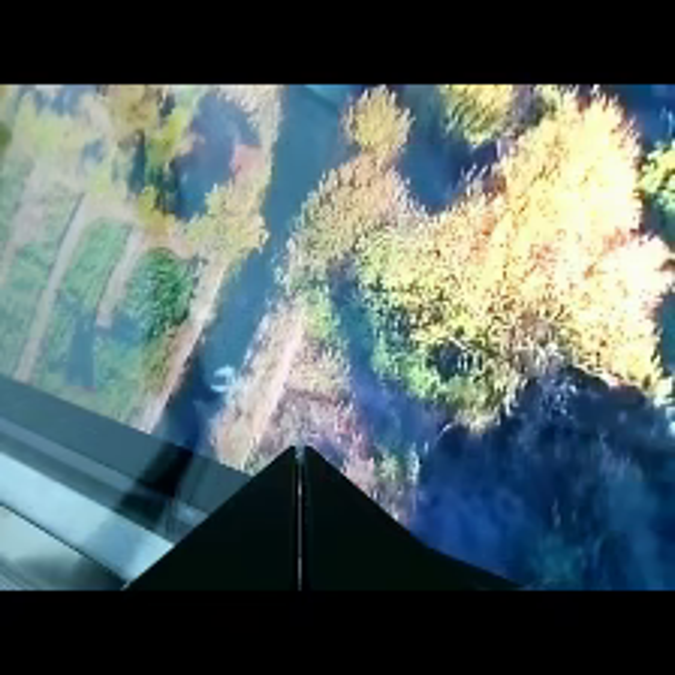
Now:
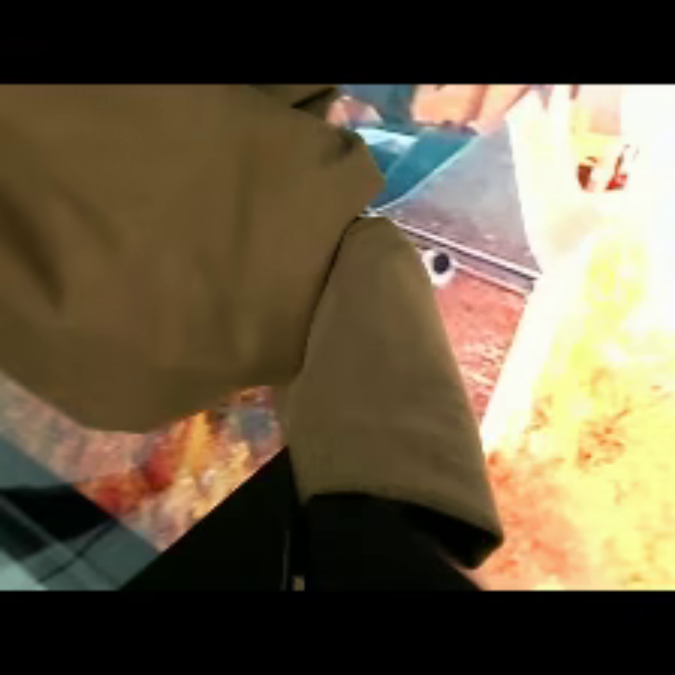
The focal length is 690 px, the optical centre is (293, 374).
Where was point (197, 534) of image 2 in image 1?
on the gripper
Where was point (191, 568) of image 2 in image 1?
on the gripper
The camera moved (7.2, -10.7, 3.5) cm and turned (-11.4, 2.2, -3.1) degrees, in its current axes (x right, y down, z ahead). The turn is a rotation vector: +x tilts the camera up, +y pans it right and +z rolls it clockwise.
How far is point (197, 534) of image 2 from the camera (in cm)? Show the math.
Same point in image 1: it moves with the camera, so can't triangulate
Estimated depth ≈ 14.1 cm
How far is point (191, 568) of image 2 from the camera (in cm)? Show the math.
Same point in image 1: it moves with the camera, so can't triangulate
Estimated depth ≈ 12.8 cm
